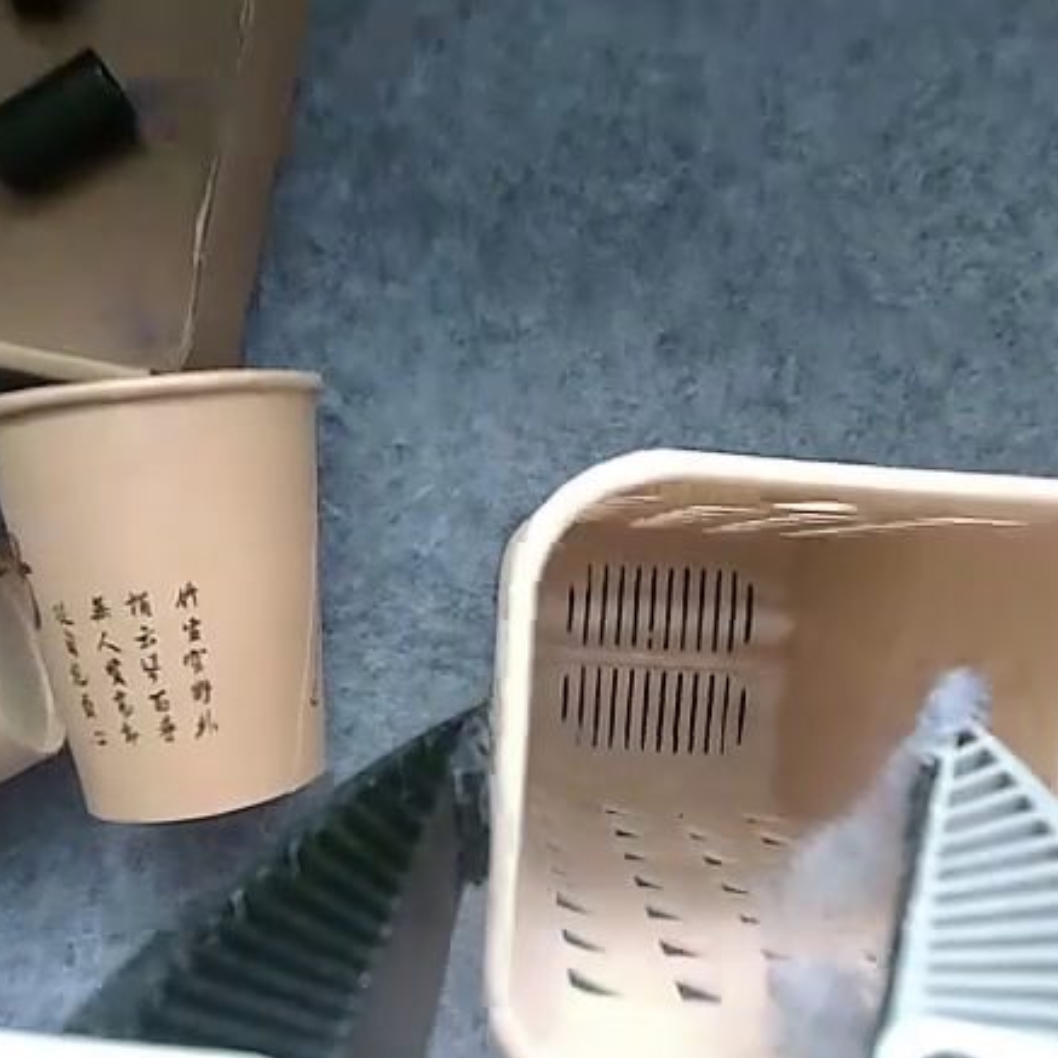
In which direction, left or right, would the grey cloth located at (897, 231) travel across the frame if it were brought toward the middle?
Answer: left
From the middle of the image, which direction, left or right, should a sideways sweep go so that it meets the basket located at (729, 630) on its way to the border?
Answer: right
